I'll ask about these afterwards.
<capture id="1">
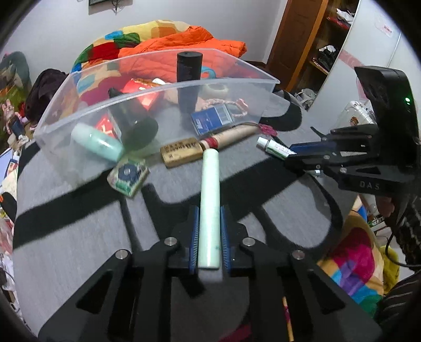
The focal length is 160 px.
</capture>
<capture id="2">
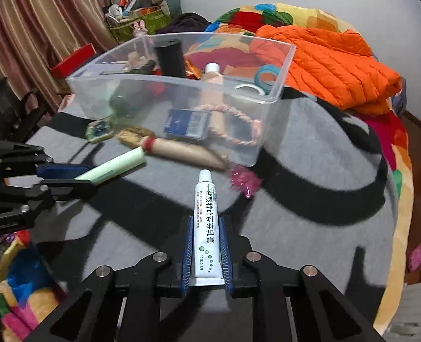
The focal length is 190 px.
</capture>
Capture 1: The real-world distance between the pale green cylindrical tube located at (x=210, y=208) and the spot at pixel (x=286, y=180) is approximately 9.5 cm.
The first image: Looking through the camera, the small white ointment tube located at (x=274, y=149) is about 17.5 cm away.
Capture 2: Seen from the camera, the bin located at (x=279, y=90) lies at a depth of 10.7 cm.
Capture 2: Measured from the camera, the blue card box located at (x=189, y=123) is 15.1 cm away.
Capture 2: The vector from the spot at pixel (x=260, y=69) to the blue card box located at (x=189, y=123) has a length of 14.4 cm.
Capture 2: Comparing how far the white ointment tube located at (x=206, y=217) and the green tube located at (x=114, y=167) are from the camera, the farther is the green tube.
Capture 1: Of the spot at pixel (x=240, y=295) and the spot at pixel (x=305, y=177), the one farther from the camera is the spot at pixel (x=305, y=177).
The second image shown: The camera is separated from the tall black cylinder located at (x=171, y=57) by 13.8 cm.
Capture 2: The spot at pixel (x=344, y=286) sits 9.2 cm from the camera.
